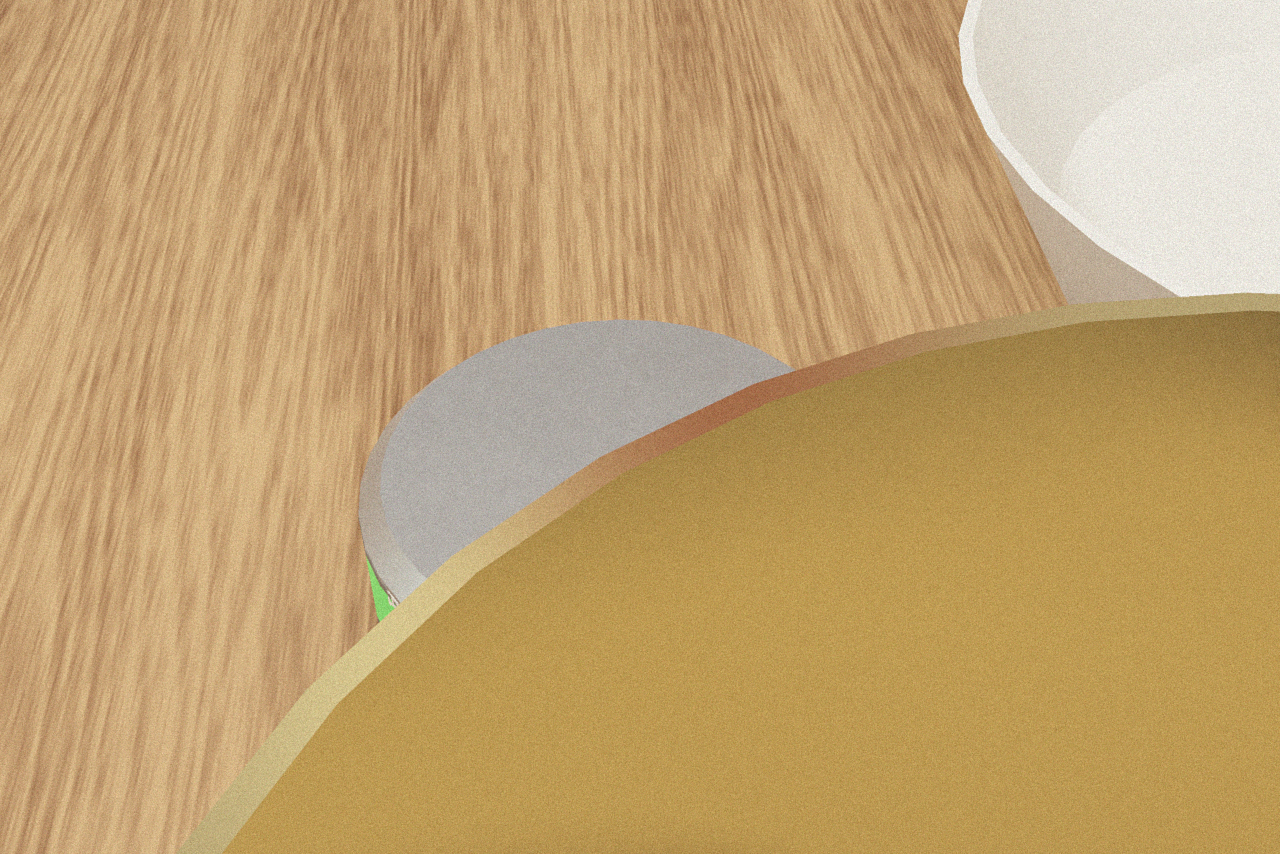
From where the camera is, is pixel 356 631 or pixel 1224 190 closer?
pixel 356 631

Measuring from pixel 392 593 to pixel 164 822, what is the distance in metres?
0.05

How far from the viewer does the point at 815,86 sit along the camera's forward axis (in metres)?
0.42

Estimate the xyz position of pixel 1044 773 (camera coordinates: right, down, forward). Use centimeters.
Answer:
(5.1, 4.4, 20.4)

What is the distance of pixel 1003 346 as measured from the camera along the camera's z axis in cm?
15.7

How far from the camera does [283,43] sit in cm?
45.0

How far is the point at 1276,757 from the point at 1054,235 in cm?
13.6

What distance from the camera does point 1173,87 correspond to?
1.355ft

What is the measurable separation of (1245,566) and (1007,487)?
0.106 ft

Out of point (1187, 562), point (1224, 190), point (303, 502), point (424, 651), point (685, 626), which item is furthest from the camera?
point (1224, 190)

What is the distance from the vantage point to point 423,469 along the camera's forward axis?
10.34 inches

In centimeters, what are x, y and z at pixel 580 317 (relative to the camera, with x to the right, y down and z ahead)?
(-1.3, -2.4, 35.1)

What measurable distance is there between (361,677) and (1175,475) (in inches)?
3.67

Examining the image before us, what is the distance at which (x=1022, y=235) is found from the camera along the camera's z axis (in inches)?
14.62

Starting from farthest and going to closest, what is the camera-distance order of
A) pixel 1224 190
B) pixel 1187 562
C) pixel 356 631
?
pixel 1224 190
pixel 356 631
pixel 1187 562

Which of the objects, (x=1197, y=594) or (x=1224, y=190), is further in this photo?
(x=1224, y=190)

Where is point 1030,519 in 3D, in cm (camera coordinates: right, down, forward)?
(4.2, 1.0, 17.4)

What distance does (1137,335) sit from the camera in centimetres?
16.0

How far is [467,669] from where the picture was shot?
13.8cm

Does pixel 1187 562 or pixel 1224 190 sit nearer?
pixel 1187 562

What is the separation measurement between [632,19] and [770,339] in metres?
0.15

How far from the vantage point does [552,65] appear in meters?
0.44

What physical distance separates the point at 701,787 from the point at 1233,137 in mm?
279
